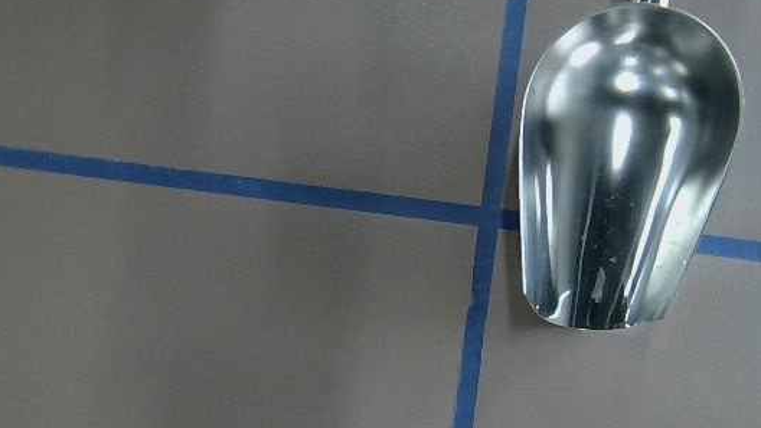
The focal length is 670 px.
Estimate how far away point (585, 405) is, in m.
0.33
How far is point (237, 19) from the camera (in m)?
0.34
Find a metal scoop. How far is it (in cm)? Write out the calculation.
Position in the image: (632, 113)
Edge pixels: (524, 102), (726, 161)
Size in pixels = √((726 − 524)² + (161 − 102)²) = 210 px
Real size ≈ 9.6 cm
Distance from the camera = focal length × real size ÷ size in pixels = 670 × 9.6 ÷ 210 = 30.6 cm
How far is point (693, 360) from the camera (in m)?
0.33
